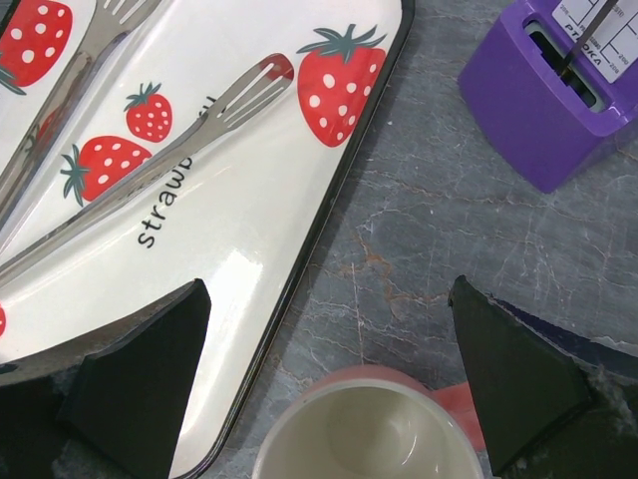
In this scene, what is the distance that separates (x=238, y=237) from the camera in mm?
270

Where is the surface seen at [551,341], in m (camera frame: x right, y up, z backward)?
(0.049, -0.021, -0.088)

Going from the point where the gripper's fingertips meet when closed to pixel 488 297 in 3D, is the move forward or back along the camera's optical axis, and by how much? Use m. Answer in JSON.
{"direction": "back", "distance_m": 0.031}

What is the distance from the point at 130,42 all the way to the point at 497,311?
307mm

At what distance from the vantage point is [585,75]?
0.638ft

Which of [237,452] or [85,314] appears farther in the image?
[85,314]

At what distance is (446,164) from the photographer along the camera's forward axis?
26.4 centimetres

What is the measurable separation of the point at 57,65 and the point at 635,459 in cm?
37.4

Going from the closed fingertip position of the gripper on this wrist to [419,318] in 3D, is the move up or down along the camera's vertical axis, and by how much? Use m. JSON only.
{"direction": "down", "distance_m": 0.029}

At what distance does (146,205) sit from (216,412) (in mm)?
137

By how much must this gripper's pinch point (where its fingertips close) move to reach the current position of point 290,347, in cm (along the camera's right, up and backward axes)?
(-2.0, -4.8, -10.9)

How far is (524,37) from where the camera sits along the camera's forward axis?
202mm

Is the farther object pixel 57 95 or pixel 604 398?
pixel 57 95

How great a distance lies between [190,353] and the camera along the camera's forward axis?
5.19 inches

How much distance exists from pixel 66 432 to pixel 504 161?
0.841 ft

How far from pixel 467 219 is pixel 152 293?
0.199 metres

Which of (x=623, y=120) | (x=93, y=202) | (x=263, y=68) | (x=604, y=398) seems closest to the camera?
(x=604, y=398)

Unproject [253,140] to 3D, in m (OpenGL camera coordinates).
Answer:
(-0.042, 0.064, -0.280)

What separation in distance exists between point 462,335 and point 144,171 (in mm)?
210

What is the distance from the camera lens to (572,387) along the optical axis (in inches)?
2.89

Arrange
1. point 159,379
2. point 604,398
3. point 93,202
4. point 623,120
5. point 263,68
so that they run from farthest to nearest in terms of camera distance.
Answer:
1. point 263,68
2. point 93,202
3. point 623,120
4. point 159,379
5. point 604,398

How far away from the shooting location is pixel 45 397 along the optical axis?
67 mm

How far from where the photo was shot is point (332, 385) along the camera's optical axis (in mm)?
153

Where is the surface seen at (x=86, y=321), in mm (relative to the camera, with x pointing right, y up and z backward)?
(-146, -52, -275)

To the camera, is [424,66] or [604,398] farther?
[424,66]

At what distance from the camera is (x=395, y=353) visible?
0.250m

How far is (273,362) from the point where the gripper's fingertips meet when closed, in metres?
0.127
